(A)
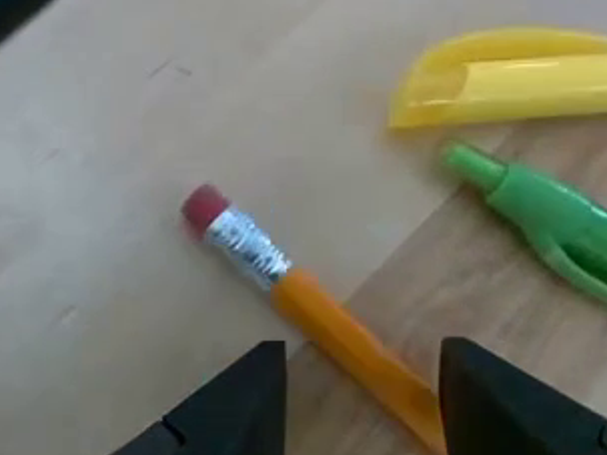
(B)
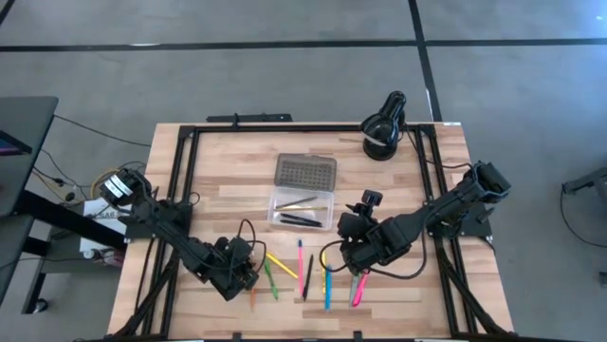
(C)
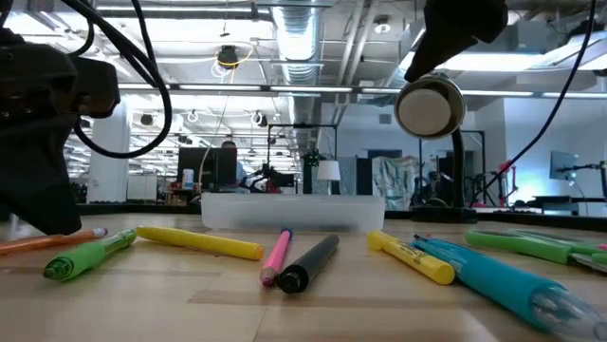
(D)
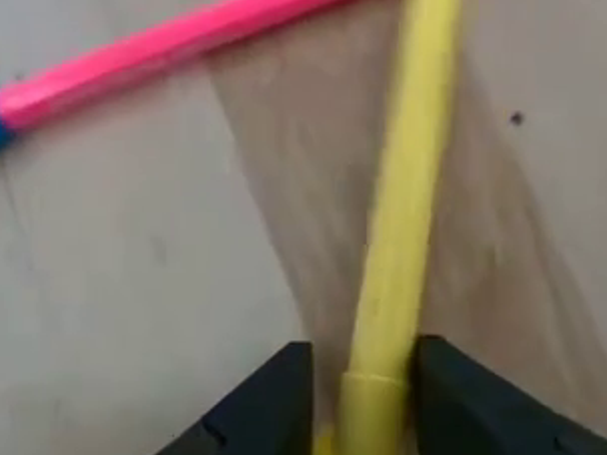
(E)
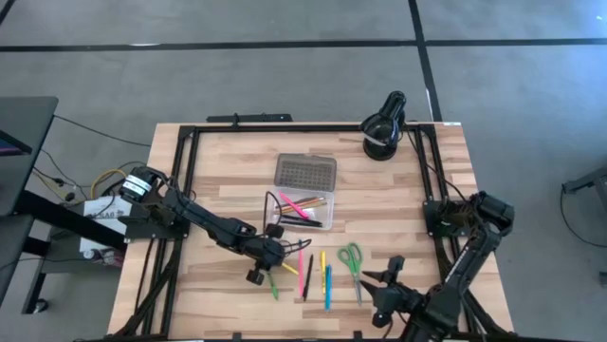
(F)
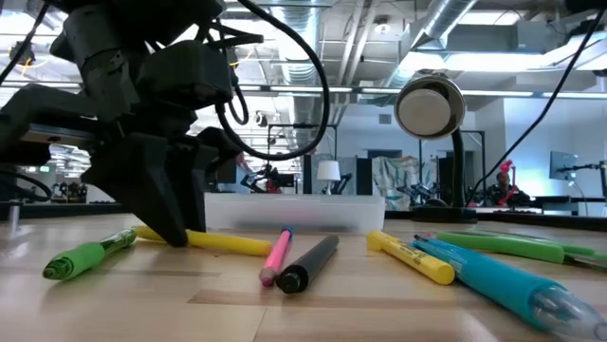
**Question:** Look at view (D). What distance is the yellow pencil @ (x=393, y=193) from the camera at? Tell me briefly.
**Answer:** Seen from the camera, the yellow pencil @ (x=393, y=193) lies at a depth of 103 mm.

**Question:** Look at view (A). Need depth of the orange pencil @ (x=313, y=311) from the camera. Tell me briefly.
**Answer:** Along the camera's viewing axis, the orange pencil @ (x=313, y=311) is 109 mm out.

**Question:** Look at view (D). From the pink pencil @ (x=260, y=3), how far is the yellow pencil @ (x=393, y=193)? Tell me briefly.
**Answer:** Between the pink pencil @ (x=260, y=3) and the yellow pencil @ (x=393, y=193), the distance is 40 mm.

